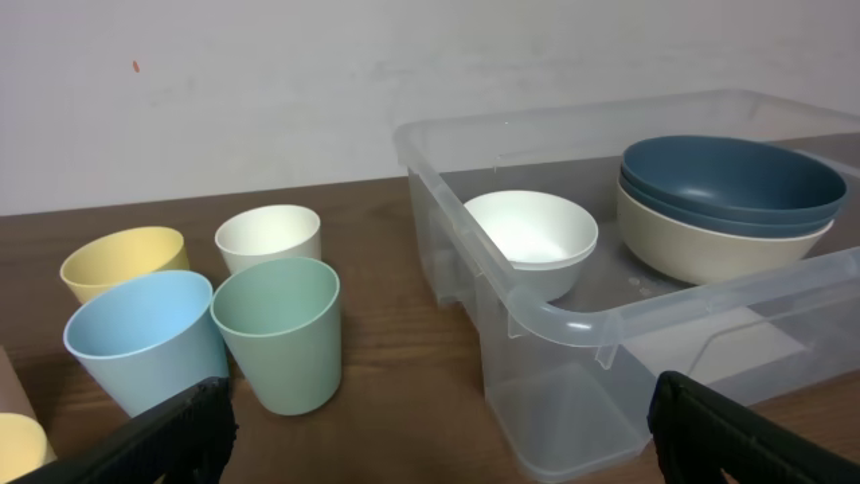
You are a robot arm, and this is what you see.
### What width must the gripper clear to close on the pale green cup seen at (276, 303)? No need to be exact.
7 centimetres

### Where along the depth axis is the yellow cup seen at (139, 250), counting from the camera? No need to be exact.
34 centimetres

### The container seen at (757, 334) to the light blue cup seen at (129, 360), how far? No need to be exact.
33 centimetres

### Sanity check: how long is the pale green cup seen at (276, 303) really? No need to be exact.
10 centimetres

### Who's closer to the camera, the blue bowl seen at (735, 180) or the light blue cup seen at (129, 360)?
The light blue cup

